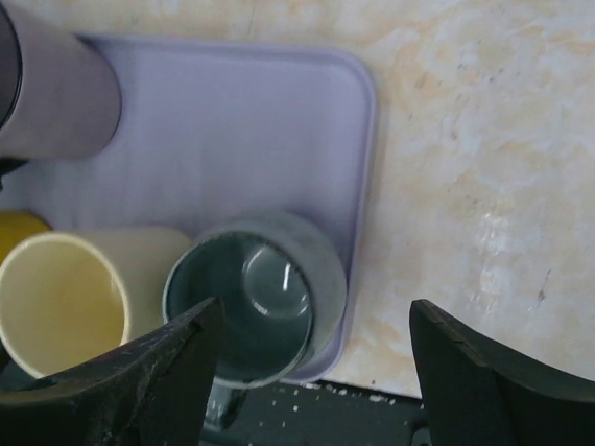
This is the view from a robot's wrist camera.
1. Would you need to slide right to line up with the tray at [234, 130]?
no
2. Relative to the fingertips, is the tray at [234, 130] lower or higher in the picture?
higher
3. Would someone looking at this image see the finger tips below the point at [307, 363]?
no
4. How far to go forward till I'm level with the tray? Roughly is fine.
16 centimetres
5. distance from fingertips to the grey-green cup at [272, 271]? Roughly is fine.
14 centimetres
